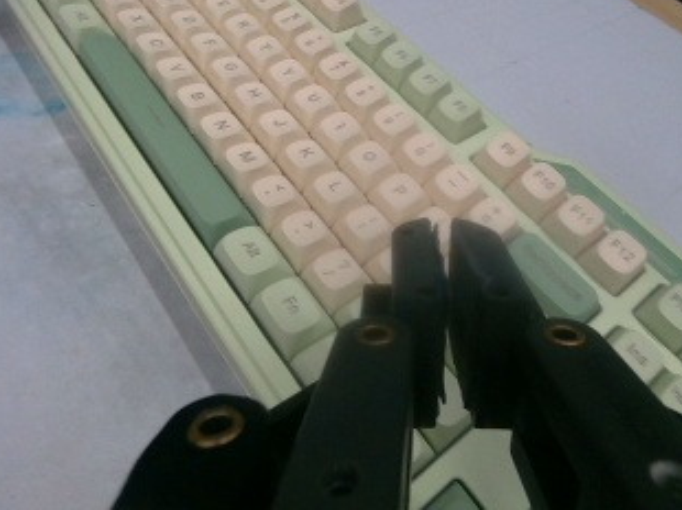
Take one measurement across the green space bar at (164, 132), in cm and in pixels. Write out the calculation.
True size: about 1.7 cm
Endpoints: (141, 148), (181, 121)
Size in pixels = sqrt((181 - 141)^2 + (148 - 121)^2) = 48 px
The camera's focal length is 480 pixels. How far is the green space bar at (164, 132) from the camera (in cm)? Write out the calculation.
Depth = focal length * true size / size in pixels = 480 * 1.7 / 48 = 17.0 cm
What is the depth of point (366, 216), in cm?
16.6
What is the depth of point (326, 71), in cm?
20.2
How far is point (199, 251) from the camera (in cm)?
15.7
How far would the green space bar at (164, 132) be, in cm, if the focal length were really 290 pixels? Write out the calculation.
Depth = focal length * true size / size in pixels = 290 * 1.7 / 48 = 10.3 cm
